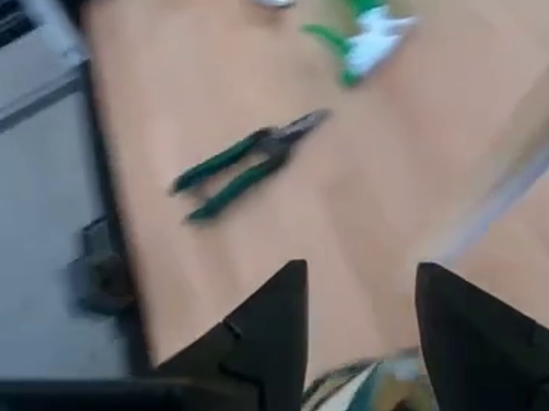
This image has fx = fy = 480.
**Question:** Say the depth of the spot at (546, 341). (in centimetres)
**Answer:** 7 centimetres

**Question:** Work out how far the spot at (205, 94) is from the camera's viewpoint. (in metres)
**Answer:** 0.52 metres

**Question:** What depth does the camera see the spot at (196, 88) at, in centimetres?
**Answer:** 53 centimetres

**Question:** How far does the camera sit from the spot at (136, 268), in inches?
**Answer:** 18 inches

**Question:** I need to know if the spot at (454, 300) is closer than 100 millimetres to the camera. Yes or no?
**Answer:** yes

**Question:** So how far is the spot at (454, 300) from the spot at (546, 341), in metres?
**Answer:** 0.02 metres

